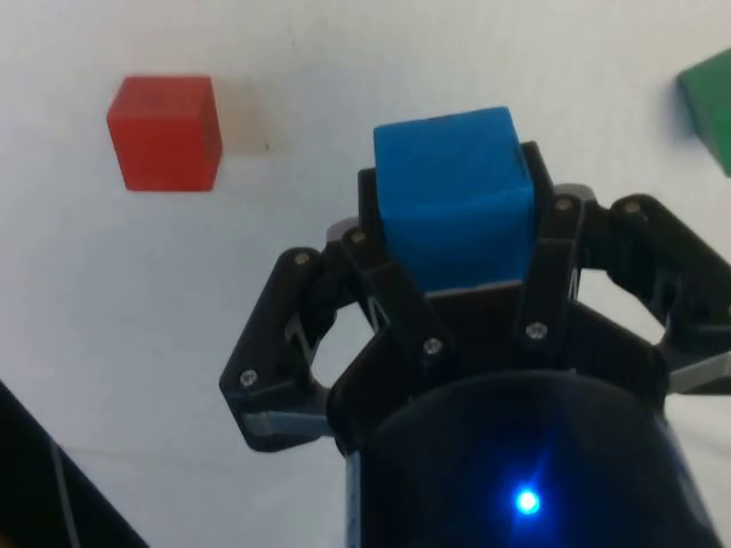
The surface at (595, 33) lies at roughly 394 mm from the camera.
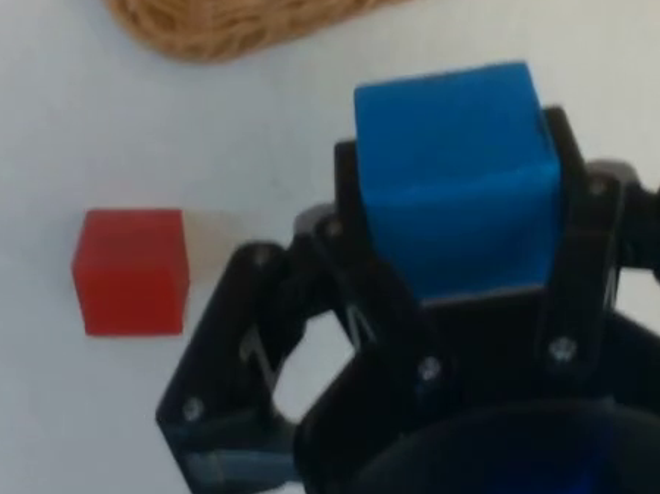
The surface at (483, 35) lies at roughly 422 mm from the camera.
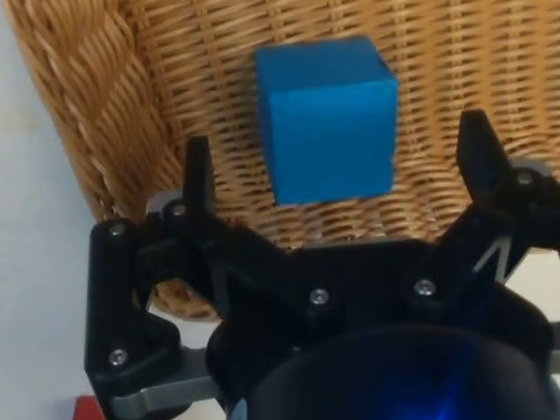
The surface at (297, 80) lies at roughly 271 mm from the camera.
